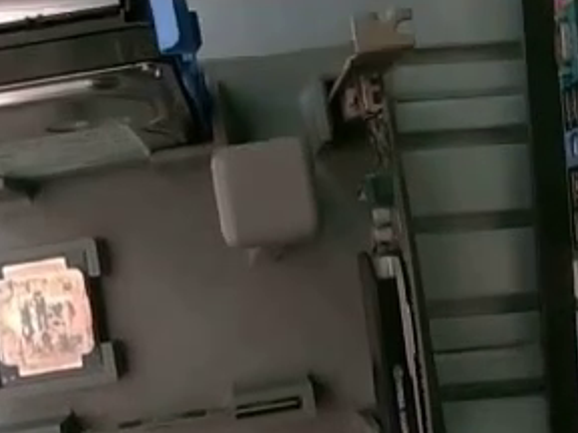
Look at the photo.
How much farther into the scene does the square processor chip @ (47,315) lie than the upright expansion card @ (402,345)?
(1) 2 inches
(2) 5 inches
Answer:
(1)
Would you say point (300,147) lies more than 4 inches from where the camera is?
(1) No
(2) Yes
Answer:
(2)
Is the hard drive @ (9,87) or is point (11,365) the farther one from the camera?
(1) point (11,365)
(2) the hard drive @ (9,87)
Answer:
(1)
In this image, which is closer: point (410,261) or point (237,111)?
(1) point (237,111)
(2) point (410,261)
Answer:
(2)
